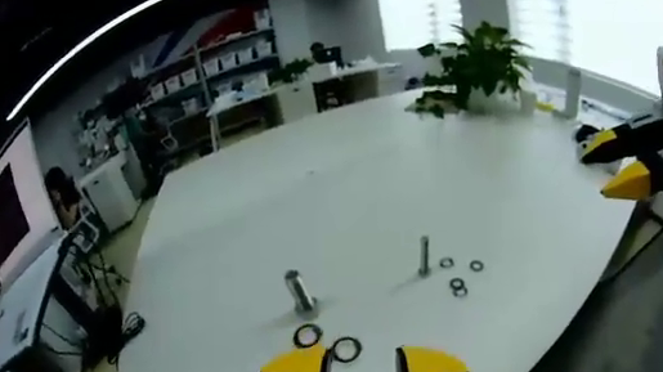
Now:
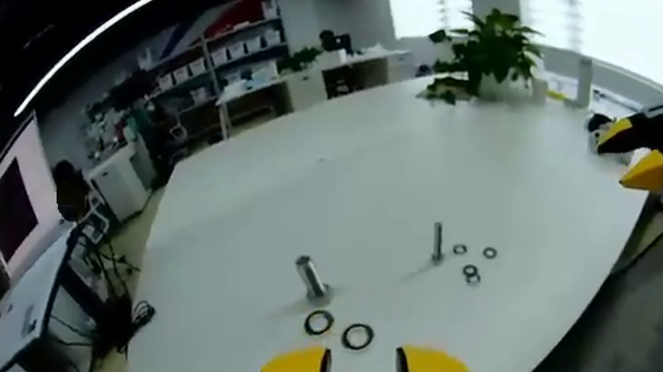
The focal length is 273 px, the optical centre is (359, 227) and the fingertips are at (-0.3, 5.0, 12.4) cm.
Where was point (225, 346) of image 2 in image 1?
[216, 358]
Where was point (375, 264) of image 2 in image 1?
[363, 277]
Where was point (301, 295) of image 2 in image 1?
[290, 308]
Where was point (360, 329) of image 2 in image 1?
[348, 343]
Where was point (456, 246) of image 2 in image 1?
[443, 260]
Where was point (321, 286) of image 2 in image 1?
[309, 300]
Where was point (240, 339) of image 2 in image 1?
[230, 351]
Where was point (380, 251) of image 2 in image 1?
[368, 264]
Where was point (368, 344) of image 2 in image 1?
[357, 357]
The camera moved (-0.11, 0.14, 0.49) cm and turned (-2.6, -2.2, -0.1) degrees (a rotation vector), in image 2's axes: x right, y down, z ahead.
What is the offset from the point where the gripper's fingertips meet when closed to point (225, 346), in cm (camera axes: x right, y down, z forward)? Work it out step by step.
In image 1: (216, 358)
Lens distortion: too large to triangulate
Depth by eye ~ 29.2 cm
Right of the camera ~ -17.0 cm
Down from the camera ~ 15.1 cm
Offset = (right, down, depth) - fingertips = (-17.0, 15.1, 29.2) - (-0.3, 5.0, 12.4) = (-16.7, 10.1, 16.8) cm
Between the fingers? no
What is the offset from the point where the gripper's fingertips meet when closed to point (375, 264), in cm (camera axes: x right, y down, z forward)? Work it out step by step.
In image 1: (363, 277)
Lens distortion: small
Corrected for the turn = (363, 277) rotated by (2.6, 2.2, 0.1) degrees = (373, 264)
Disparity in x = 373 - 375 = -2 px, too small to triangulate
Depth by eye ~ 36.0 cm
Right of the camera = (x - centre x) * depth / focal length = (375 - 359) * 36.0 / 273 = 2.1 cm
Down from the camera = (y - centre y) * depth / focal length = (264 - 227) * 36.0 / 273 = 4.9 cm
Offset = (right, down, depth) - fingertips = (2.1, 4.9, 36.0) - (-0.3, 5.0, 12.4) = (2.4, -0.1, 23.6) cm
Between the fingers? no
